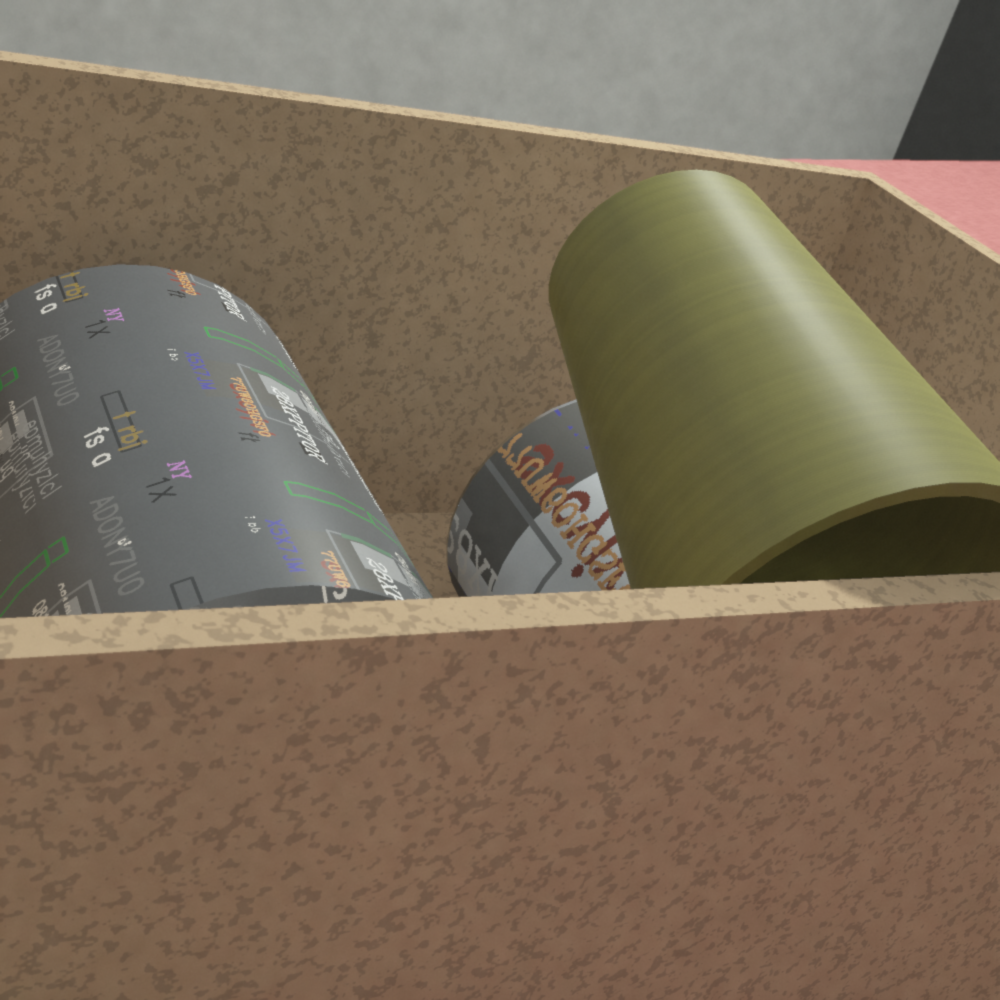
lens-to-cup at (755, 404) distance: 8.5 in
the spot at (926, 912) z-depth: 9.9 in
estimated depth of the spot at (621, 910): 8.2 in
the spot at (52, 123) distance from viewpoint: 11.8 in
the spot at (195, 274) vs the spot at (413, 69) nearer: the spot at (195, 274)
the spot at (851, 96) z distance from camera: 118.5 in
